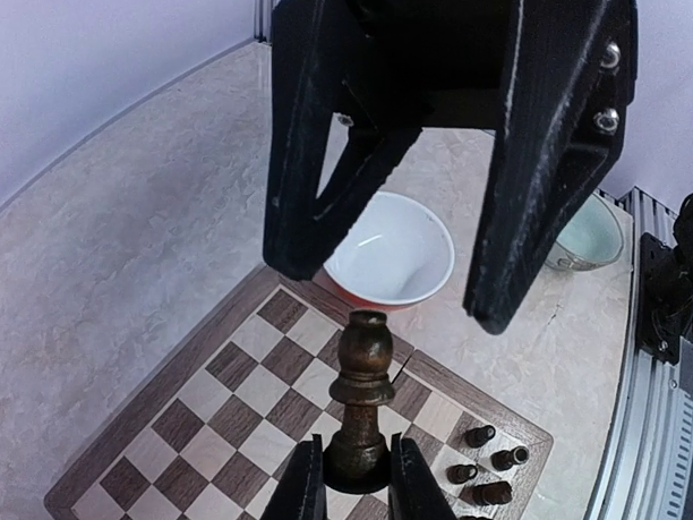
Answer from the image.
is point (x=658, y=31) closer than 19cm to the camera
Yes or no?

no

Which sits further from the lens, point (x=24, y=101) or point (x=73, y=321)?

point (x=24, y=101)

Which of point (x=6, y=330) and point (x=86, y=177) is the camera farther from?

point (x=86, y=177)

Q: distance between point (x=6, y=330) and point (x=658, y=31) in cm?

85.3cm

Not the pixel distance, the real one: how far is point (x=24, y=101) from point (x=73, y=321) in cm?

30.3cm

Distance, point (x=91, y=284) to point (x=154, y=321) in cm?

8.4cm

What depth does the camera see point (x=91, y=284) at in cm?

33.3cm

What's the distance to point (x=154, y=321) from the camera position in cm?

32.3cm

